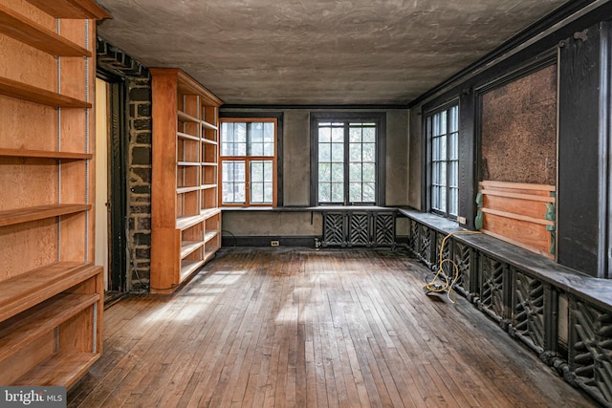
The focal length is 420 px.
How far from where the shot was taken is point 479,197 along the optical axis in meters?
4.99

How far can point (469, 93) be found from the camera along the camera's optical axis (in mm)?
5266

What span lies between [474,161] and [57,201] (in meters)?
4.43

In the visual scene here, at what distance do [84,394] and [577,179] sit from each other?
381cm

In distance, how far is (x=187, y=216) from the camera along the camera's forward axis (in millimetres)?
6117

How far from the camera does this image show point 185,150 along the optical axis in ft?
20.8

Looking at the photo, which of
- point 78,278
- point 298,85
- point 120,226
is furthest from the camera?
point 298,85

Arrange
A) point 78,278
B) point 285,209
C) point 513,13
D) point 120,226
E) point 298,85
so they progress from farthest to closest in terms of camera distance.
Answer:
point 285,209, point 298,85, point 120,226, point 513,13, point 78,278

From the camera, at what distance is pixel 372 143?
8328 millimetres

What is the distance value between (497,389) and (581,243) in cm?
126

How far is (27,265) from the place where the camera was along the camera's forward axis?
2822 millimetres

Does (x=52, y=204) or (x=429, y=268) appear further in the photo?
(x=429, y=268)

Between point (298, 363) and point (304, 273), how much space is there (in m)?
2.90

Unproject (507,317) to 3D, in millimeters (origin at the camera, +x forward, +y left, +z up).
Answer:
(3807, -1836, -1038)

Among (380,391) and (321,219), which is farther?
(321,219)

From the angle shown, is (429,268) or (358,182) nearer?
(429,268)

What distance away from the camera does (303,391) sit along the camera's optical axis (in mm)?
2803

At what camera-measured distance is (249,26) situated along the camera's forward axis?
366 cm

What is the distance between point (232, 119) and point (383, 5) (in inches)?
210

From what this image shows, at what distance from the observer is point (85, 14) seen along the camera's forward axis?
2955mm

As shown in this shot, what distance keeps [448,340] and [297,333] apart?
4.39 feet

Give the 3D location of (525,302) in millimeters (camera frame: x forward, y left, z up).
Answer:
(3488, -1834, -823)

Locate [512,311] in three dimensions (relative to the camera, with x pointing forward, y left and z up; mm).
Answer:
(3732, -1843, -958)
